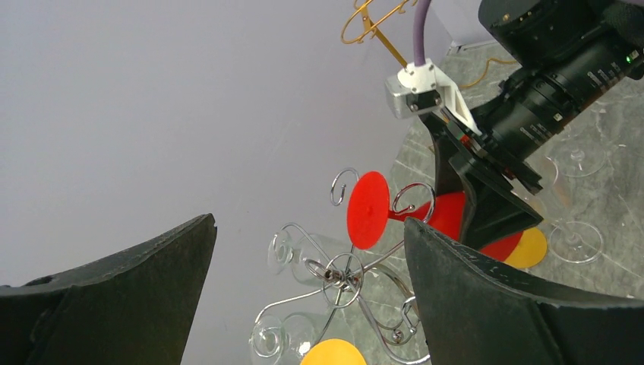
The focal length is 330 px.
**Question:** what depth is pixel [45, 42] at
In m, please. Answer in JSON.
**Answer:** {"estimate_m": 0.435}

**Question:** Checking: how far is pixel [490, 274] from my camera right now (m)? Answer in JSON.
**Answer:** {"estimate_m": 0.082}

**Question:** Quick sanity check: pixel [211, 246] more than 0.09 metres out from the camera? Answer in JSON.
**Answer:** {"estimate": true}

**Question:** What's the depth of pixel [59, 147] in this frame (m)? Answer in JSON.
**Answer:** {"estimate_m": 0.460}

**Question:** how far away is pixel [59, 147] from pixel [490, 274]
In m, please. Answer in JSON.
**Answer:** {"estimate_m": 0.565}

